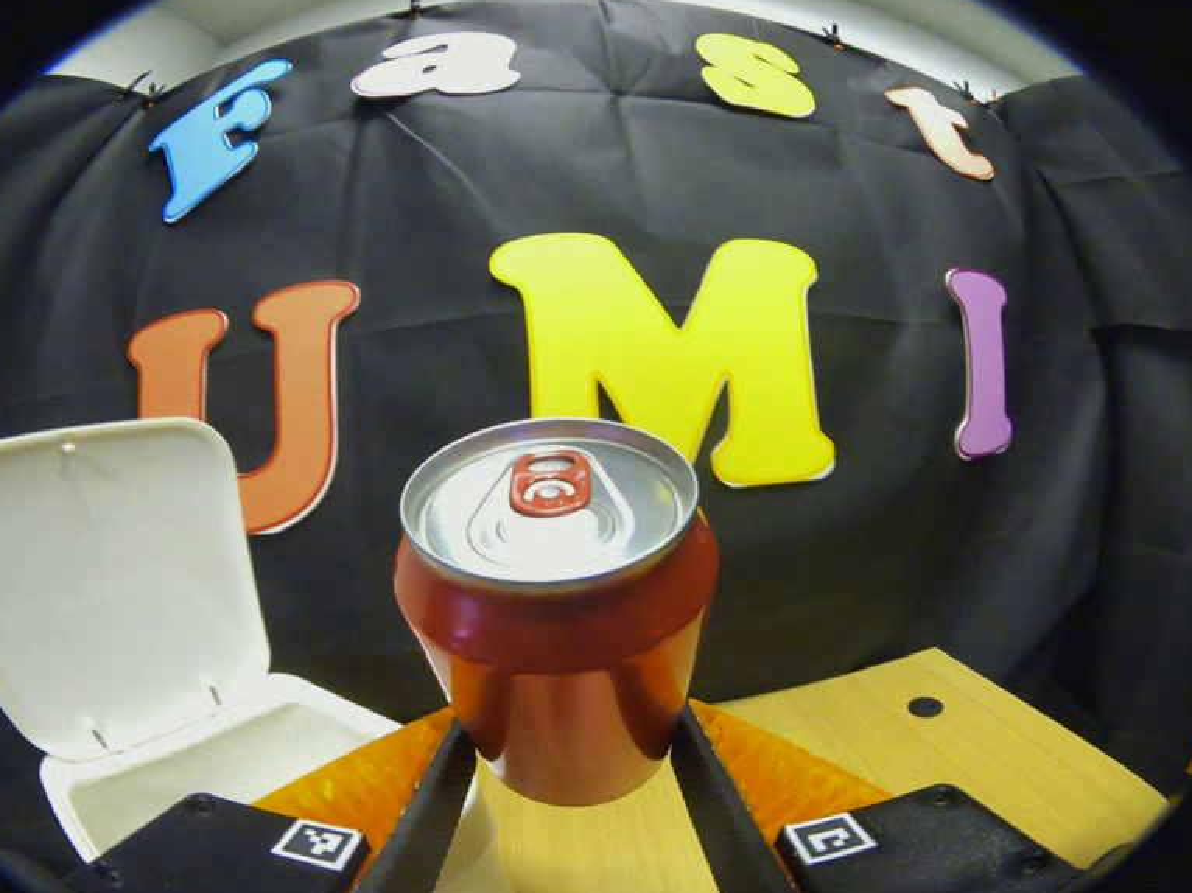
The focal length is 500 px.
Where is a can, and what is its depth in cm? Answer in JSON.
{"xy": [554, 576], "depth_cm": 7.3}
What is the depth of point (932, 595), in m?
0.557
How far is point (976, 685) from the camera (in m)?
0.497
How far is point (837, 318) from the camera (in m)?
0.456
